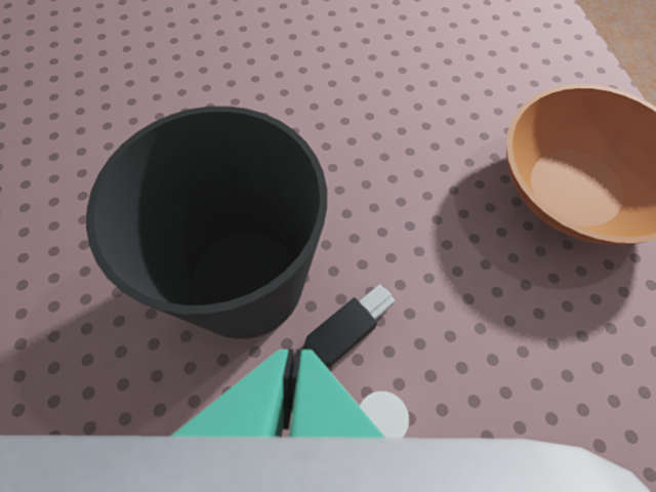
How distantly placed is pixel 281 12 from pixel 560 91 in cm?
20.4

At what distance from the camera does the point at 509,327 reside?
0.799 ft

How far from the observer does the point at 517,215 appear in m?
0.272

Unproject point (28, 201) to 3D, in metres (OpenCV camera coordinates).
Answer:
(-0.178, -0.026, 0.275)

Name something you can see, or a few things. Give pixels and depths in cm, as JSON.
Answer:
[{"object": "plug", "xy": [347, 326], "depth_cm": 23.2}, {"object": "cylinder", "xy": [386, 413], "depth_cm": 19.7}, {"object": "bowl", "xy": [587, 162], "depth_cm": 28.3}, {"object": "cup", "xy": [210, 218], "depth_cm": 24.4}]

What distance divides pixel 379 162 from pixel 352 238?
56 mm

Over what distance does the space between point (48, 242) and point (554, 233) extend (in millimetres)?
289

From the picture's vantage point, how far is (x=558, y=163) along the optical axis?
28.3 centimetres

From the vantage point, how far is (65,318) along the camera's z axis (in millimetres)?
245

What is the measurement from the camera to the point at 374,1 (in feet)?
1.149

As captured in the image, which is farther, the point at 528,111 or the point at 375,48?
the point at 375,48

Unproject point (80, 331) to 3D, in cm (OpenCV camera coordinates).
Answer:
(-12.9, 4.5, 24.2)

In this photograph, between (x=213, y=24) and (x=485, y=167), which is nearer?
(x=485, y=167)

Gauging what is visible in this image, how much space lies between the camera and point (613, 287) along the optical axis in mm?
253

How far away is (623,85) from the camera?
0.315 metres

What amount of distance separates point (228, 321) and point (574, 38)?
0.321 meters

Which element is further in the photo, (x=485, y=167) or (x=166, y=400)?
(x=485, y=167)

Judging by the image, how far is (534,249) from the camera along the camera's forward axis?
0.862 feet
